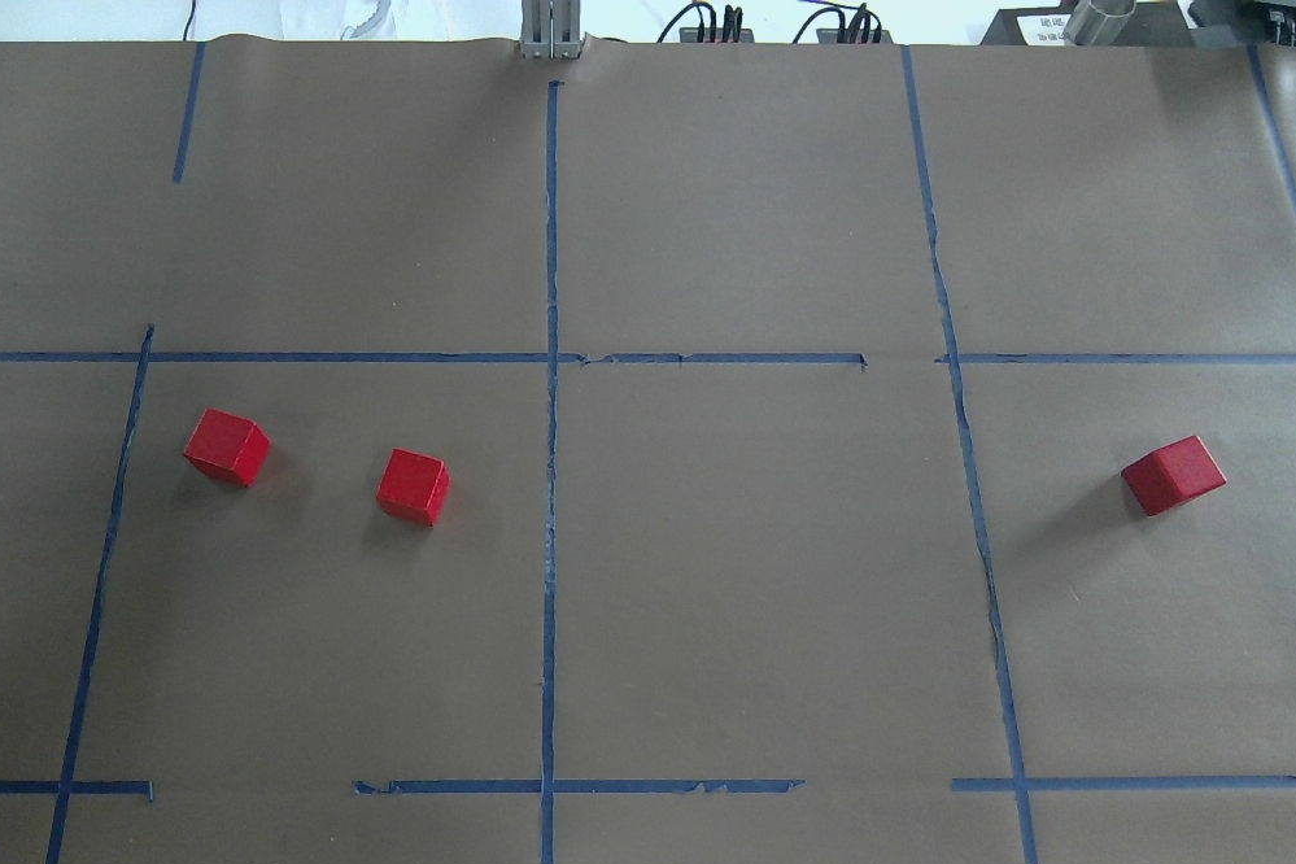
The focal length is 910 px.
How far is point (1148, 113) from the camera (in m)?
1.015
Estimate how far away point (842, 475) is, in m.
0.856
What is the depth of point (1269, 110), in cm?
102.0
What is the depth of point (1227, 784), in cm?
76.1
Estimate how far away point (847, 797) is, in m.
0.757
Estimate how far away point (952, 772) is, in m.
0.762
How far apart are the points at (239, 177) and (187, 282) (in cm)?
13.4
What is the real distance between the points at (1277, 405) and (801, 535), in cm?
49.8
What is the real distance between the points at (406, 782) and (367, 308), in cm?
46.1
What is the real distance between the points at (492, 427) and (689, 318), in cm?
22.8
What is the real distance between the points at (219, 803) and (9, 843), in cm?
16.7
